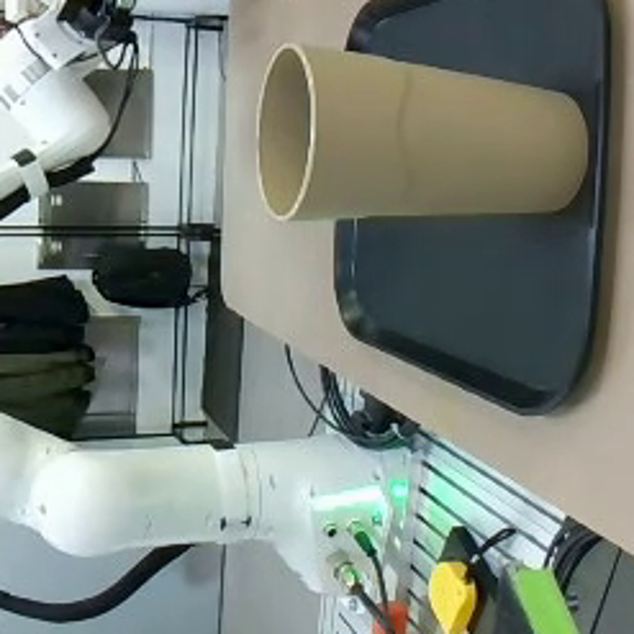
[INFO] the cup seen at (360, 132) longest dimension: 17.3 centimetres
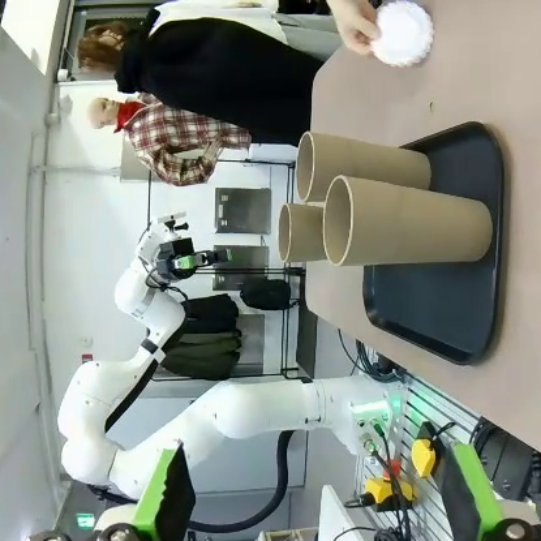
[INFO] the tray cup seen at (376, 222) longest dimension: 17.3 centimetres
